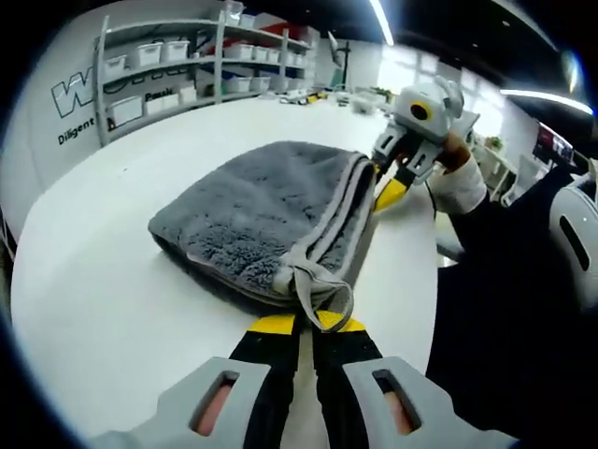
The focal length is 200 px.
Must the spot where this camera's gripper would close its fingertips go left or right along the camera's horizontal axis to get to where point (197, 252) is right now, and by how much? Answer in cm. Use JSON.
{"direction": "left", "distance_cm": 7.0}

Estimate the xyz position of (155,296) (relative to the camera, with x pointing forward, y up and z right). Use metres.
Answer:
(0.129, -0.063, -0.128)

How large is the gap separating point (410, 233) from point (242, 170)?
207 mm

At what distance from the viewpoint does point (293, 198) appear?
16.1cm

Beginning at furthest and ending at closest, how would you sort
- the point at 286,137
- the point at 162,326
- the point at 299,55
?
the point at 299,55
the point at 286,137
the point at 162,326

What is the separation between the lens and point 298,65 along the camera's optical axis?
3.168 meters

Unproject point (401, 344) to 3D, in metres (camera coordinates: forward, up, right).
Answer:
(0.121, -0.094, 0.078)

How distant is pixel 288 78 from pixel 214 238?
14.447 feet

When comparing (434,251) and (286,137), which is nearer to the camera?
(434,251)

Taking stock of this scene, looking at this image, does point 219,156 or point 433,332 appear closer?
point 433,332

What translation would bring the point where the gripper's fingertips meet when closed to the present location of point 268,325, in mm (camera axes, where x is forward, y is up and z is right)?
(-31, -2, -15)

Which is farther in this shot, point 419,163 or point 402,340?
point 419,163

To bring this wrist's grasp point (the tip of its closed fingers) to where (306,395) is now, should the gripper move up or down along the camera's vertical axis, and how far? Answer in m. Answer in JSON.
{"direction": "down", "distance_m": 0.060}

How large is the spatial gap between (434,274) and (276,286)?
0.172 m

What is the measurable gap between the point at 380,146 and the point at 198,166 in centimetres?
30.0

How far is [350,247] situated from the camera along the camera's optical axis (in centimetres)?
14.9

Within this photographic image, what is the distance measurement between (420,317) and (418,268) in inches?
2.26

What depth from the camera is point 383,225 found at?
0.228 metres

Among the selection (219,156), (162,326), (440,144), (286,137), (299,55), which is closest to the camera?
(162,326)

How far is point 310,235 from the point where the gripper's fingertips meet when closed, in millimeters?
46

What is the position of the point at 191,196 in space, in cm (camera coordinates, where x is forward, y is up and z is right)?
(15.4, 2.4, -9.8)

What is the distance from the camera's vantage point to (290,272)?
0.109 m

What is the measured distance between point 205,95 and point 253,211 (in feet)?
10.930

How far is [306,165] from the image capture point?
185mm

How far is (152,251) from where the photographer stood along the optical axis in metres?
0.164

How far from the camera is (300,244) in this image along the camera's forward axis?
0.128m

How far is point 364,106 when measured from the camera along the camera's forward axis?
0.959 meters
